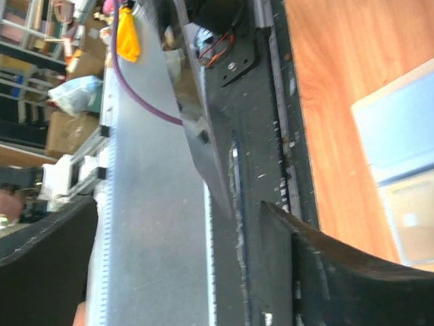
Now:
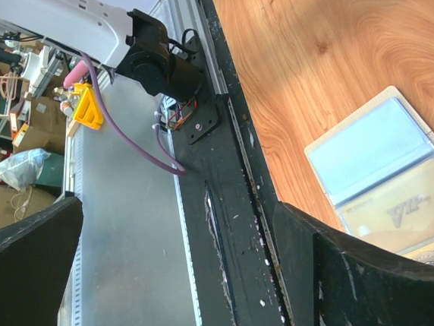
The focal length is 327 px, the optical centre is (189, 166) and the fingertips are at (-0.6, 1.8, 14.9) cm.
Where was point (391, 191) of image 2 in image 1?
out of view
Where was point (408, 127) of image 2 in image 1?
out of view
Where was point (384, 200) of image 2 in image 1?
out of view
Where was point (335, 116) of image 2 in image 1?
[402, 64]
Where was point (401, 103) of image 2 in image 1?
out of view
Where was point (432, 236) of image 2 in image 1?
out of view
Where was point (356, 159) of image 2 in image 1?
[419, 126]
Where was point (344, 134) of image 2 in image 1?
[410, 89]
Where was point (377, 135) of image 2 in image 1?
out of view
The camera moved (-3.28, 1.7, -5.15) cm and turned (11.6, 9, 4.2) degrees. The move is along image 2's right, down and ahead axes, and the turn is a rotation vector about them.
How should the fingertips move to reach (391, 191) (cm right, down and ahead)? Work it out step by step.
Match in image 1: out of view, so can't triangulate
Depth by eye: about 27.6 cm
Right of the camera: about 17.2 cm
Down from the camera: about 2.1 cm
From the fingertips = (right, down, depth) - fingertips = (17.2, 2.1, 27.6) - (-0.6, 1.8, 14.9) = (17.8, 0.3, 12.7) cm
If I closed now, would that point be between the fingertips? no
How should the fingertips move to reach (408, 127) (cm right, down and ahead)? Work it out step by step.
Match in image 1: out of view, so can't triangulate
Depth by eye: about 27.9 cm
Right of the camera: about 18.9 cm
Down from the camera: about -3.4 cm
From the fingertips = (right, down, depth) - fingertips = (18.9, -3.4, 27.9) - (-0.6, 1.8, 14.9) = (19.5, -5.2, 13.0) cm
If I closed now, would that point be between the fingertips? no
